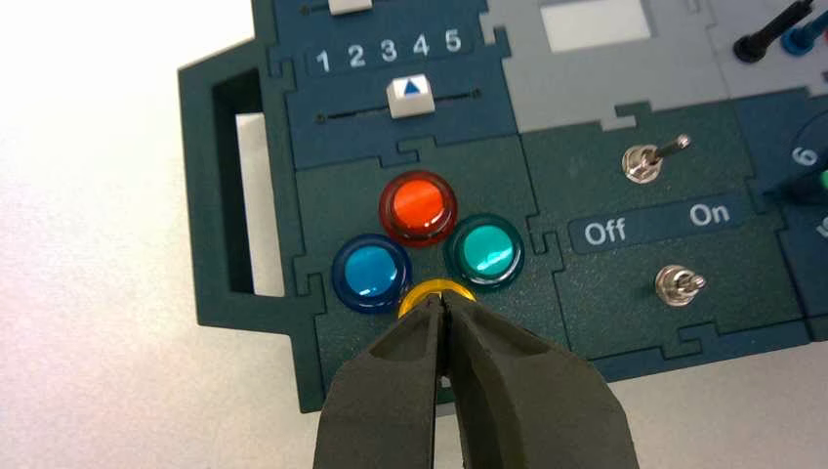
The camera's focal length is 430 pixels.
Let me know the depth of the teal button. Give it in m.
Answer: 0.167 m
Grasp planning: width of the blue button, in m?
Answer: 0.030 m
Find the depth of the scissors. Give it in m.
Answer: not in this picture
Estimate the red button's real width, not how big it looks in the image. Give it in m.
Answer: 0.032 m
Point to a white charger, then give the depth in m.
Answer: white charger not visible
